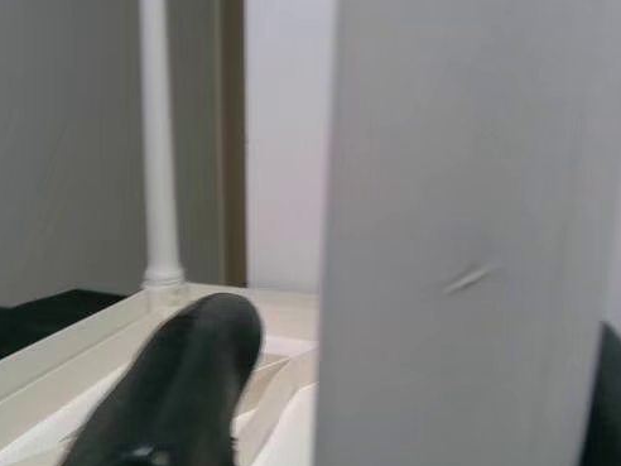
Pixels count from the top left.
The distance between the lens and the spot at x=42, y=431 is 39.9 cm.
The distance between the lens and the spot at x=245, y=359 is 8.7 cm.
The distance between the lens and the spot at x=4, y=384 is 40.6 cm.
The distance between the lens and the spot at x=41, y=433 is 39.5 cm.
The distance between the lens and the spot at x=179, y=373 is 6.8 cm.
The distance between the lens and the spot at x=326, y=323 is 6.3 cm.
